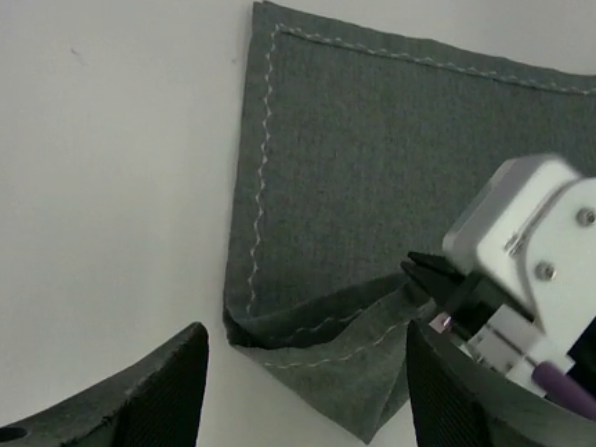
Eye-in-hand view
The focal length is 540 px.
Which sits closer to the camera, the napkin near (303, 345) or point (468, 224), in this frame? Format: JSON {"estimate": "point (468, 224)"}
